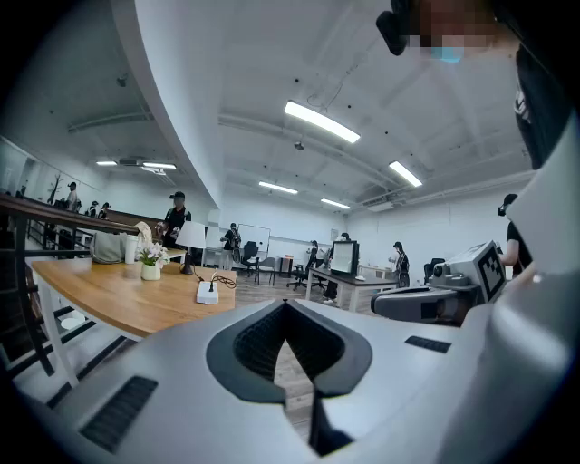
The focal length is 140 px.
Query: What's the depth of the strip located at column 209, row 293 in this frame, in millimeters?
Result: 521mm
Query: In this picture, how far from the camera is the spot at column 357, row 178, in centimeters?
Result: 382.8cm
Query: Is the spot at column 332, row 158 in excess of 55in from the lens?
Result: yes
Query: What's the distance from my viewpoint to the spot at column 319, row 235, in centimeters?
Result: 561.1cm
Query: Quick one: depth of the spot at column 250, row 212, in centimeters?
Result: 485.2cm
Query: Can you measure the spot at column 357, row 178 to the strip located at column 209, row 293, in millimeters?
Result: 4578mm
